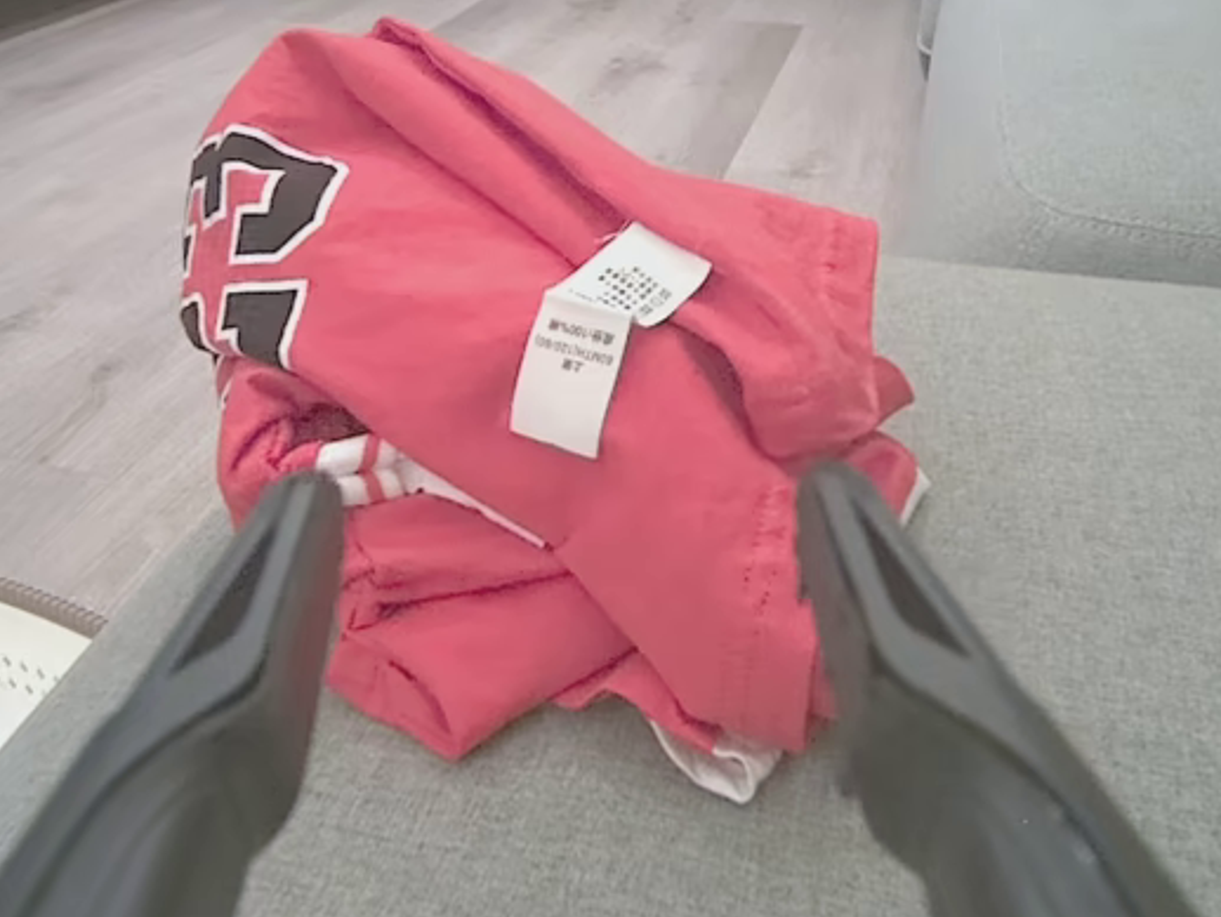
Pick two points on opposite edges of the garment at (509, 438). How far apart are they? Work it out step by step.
Real size ≈ 14.9 cm
Opposite edges: (389, 722), (631, 153)
Size in pixels = √((631 - 389)² + (722 - 153)²) = 618 px
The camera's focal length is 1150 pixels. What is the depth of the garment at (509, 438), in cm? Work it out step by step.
Distance from the camera = focal length · real size / size in pixels = 1150 · 14.9 / 618 = 27.7 cm
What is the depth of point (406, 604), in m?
0.276
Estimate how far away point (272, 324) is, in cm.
28.7
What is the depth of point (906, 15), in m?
2.525
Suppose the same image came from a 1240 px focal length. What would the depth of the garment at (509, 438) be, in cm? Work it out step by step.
Distance from the camera = focal length · real size / size in pixels = 1240 · 14.9 / 618 = 29.9 cm
